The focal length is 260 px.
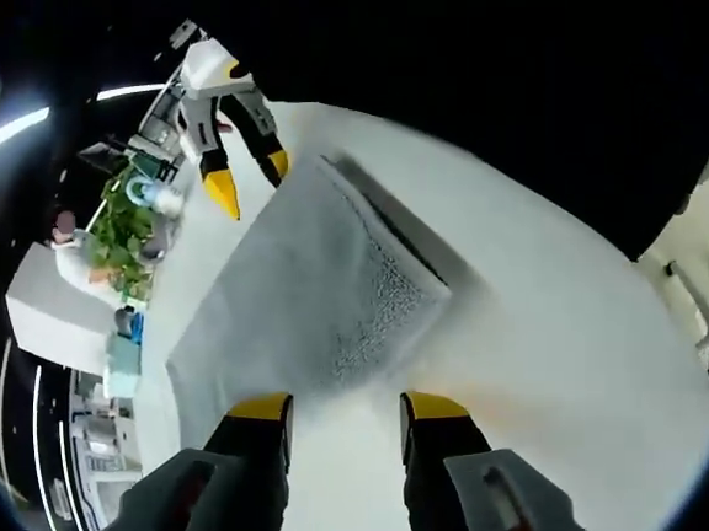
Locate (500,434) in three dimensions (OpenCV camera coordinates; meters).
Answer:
(0.067, 0.077, 0.087)

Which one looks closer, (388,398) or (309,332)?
(388,398)

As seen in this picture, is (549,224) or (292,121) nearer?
(549,224)

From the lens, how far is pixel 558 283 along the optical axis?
0.311 feet

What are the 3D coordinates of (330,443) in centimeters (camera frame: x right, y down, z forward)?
(-1.5, 10.9, 13.3)

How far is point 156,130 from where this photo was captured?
13.760ft

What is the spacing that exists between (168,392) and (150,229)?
491 mm

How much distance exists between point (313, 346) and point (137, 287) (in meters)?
0.81

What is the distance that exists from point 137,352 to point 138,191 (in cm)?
52.4

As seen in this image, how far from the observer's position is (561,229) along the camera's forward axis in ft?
0.33

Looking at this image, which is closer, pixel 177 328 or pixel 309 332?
pixel 309 332

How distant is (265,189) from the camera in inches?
11.73

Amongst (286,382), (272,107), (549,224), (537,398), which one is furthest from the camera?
(272,107)

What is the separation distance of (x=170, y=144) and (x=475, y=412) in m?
7.12

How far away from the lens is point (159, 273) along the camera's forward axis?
0.63 metres

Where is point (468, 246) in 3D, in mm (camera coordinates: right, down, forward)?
(61, -11, 130)

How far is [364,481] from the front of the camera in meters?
0.11

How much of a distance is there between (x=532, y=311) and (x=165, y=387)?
0.55 metres

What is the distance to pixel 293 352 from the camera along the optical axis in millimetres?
171

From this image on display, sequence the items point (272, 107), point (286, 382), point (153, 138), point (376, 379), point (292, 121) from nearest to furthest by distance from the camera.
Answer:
point (376, 379)
point (286, 382)
point (292, 121)
point (272, 107)
point (153, 138)

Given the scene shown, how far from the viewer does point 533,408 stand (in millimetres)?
82

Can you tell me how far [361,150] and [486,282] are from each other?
0.16 m

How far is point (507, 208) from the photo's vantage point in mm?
122
